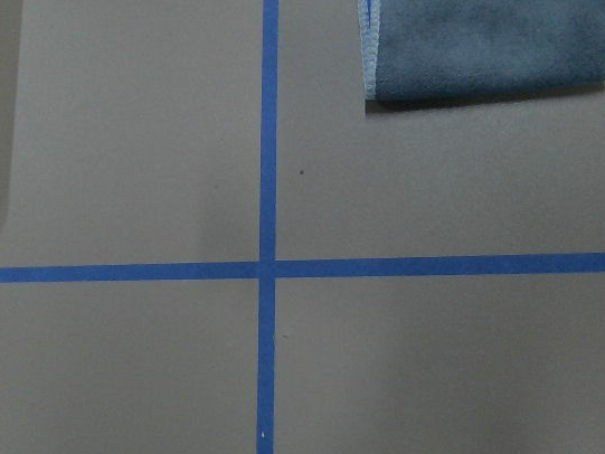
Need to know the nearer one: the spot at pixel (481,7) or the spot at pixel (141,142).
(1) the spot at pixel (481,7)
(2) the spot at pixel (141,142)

(1) the spot at pixel (481,7)

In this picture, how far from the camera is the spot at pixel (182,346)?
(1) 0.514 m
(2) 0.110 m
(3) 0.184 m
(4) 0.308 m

(4) 0.308 m

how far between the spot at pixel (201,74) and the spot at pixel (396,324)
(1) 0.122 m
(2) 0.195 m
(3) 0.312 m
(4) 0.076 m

(2) 0.195 m

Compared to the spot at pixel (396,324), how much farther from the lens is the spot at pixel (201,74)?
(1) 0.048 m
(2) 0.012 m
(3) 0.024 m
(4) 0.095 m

(1) 0.048 m

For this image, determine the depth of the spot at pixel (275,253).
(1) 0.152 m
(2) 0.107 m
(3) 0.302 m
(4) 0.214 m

(3) 0.302 m

